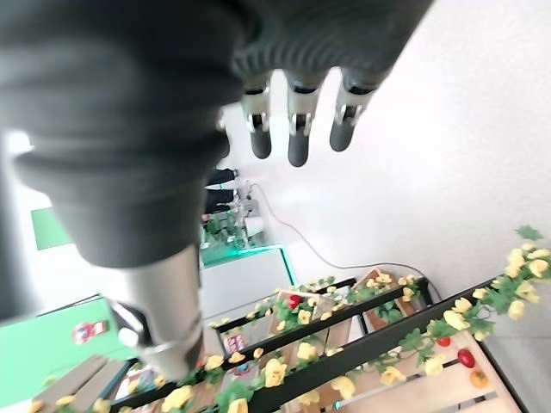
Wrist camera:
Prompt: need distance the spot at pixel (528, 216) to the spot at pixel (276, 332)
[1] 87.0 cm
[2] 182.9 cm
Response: [1] 87.0 cm

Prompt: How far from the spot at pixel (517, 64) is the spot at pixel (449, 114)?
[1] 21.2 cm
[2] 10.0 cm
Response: [1] 21.2 cm

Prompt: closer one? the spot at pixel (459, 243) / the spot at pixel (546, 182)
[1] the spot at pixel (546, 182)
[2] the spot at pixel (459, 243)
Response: [1] the spot at pixel (546, 182)

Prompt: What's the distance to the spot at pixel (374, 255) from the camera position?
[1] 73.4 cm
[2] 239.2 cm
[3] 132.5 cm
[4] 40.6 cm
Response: [3] 132.5 cm

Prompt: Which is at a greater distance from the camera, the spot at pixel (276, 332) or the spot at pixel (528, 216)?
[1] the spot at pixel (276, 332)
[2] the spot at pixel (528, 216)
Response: [1] the spot at pixel (276, 332)

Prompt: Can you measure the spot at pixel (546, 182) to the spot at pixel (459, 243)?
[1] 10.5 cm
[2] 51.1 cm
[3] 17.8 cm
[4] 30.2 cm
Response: [4] 30.2 cm

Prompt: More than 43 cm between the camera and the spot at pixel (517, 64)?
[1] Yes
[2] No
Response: [1] Yes

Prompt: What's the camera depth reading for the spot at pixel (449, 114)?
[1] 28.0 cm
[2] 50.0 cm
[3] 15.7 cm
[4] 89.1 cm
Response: [4] 89.1 cm

